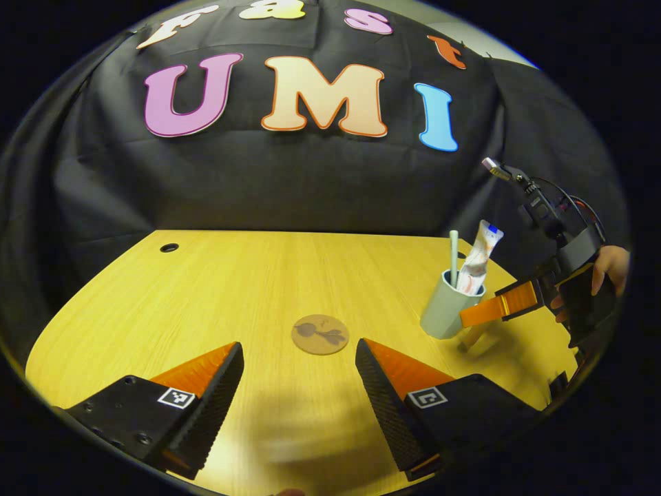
distance camera to the wooden desk at [206, 289]: 34 cm
camera proximity the spot at [147, 181] vs the pale grey-green cup at [443, 313]: the pale grey-green cup at [443, 313]
nearer item, the spot at [287, 319] vs the white toothpaste tube at [479, 260]: the white toothpaste tube at [479, 260]
